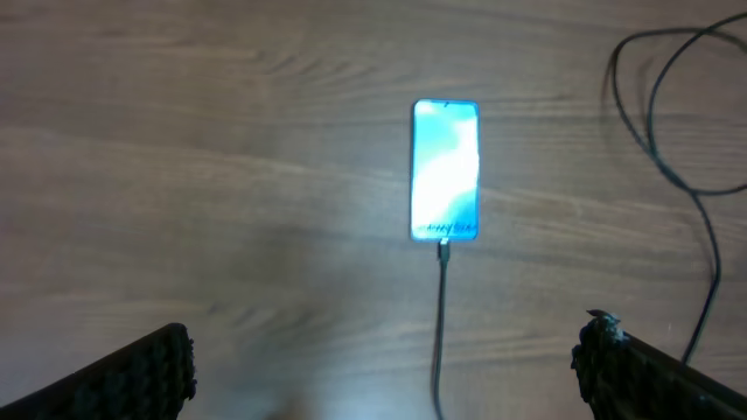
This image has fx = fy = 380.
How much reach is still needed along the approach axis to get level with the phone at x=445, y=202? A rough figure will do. 32 cm
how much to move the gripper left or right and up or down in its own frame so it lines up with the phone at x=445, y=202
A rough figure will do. 8 cm to the right; 11 cm down
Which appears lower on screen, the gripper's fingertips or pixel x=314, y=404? pixel x=314, y=404
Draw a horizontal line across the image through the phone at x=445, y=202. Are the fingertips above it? no
